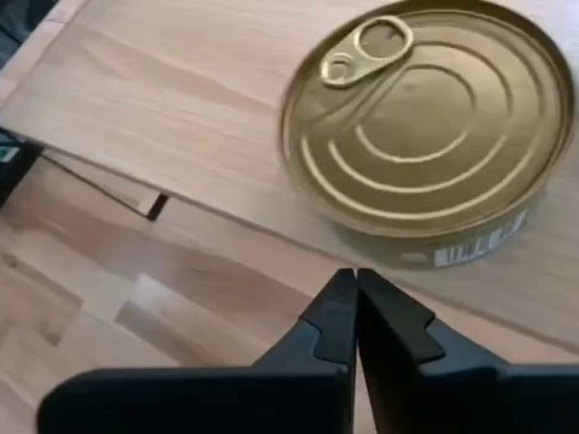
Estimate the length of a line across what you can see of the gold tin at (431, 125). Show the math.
Real span ≈ 8.4 cm
Endpoints: (310, 54), (540, 190)
Span in the image = √((540 - 310)² + (190 - 54)²) = 267 px
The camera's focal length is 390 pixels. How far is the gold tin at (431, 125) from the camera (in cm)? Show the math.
Depth = focal length · real span / span in the image = 390 · 8.4 / 267 = 12.3 cm
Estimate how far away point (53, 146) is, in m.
0.210
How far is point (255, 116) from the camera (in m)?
0.179
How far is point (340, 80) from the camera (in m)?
0.127
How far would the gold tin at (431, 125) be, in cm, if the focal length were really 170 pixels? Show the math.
Depth = focal length · real span / span in the image = 170 · 8.4 / 267 = 5.3 cm
